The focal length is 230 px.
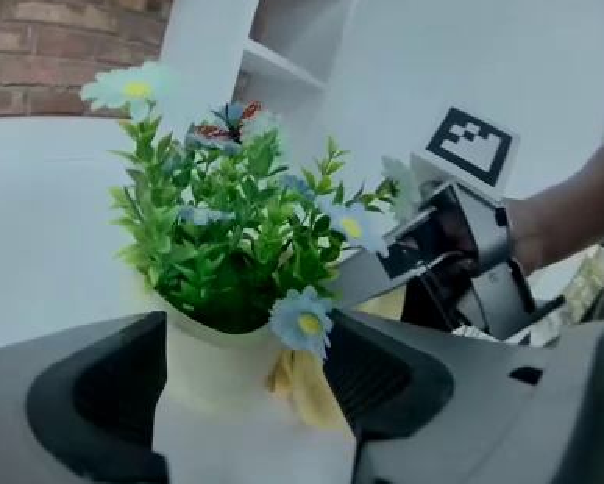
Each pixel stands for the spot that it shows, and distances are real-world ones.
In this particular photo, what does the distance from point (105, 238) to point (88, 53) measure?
1.319 ft

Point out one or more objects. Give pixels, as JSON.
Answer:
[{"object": "pot", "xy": [209, 366]}, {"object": "bushy green plant", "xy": [228, 230]}]

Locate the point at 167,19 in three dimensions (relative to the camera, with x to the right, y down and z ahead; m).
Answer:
(-0.275, -0.491, 0.320)

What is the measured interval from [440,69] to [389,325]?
50.6 centimetres

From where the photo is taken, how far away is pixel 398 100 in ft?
1.377

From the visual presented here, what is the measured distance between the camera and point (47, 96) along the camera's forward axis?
22.3 centimetres

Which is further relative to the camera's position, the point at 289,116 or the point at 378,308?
the point at 289,116

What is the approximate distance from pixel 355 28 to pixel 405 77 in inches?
6.22

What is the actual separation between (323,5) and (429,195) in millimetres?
552

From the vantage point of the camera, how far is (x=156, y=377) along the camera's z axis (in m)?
0.074

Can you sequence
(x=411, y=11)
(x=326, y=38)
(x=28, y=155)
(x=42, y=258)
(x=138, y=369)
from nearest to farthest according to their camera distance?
(x=138, y=369)
(x=42, y=258)
(x=28, y=155)
(x=411, y=11)
(x=326, y=38)

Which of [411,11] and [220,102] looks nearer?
[220,102]

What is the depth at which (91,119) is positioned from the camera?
0.283 m

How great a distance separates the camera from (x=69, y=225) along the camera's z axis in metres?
0.194

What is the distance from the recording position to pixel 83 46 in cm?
22.4

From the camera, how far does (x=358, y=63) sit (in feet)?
1.384

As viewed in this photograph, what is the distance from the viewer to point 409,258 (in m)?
0.157

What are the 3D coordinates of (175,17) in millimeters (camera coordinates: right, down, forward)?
(-213, -410, 269)
